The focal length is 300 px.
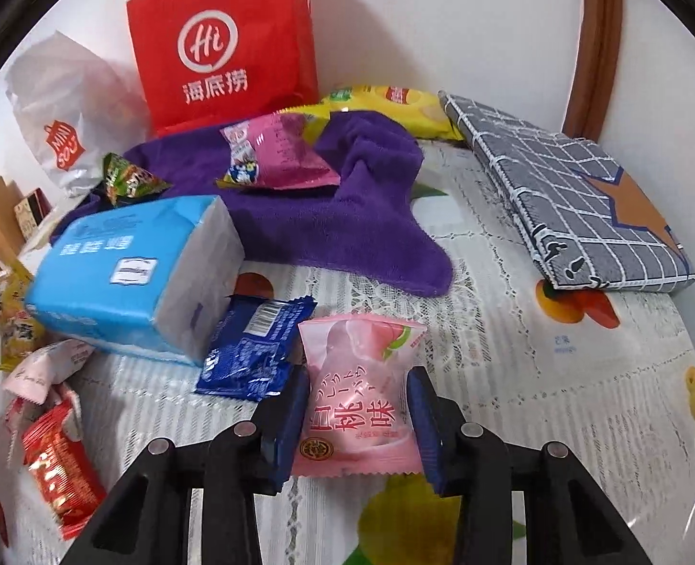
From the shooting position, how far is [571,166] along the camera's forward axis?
277 millimetres

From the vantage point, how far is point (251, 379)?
0.125 m

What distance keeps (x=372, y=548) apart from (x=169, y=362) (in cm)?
14.3

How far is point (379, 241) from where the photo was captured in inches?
6.53

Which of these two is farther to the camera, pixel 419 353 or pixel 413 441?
pixel 419 353

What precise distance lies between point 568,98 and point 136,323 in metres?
0.648

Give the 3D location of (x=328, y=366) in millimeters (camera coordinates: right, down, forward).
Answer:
(-8, 32, 110)

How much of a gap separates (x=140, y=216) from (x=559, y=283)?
25.4 cm

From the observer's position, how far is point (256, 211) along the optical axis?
0.555 ft

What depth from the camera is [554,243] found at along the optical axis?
159mm

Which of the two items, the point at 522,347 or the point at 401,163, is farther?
the point at 401,163

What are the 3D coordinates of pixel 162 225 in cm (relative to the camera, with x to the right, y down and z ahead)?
(-9.6, -3.1, 13.0)

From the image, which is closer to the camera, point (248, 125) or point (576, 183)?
point (248, 125)

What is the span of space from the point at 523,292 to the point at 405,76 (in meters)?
0.382

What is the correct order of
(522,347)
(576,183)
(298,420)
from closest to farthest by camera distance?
(298,420) → (522,347) → (576,183)

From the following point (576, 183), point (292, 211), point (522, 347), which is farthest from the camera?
point (576, 183)

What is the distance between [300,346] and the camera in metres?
0.140

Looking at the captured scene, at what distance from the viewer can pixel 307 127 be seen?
0.754 ft

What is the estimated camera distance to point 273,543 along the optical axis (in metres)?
0.084

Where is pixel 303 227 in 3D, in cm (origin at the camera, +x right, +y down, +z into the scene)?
(-2.6, -3.2, 17.0)

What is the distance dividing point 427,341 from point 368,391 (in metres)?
0.061

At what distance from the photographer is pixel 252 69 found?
262 millimetres

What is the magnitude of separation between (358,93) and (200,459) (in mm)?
397
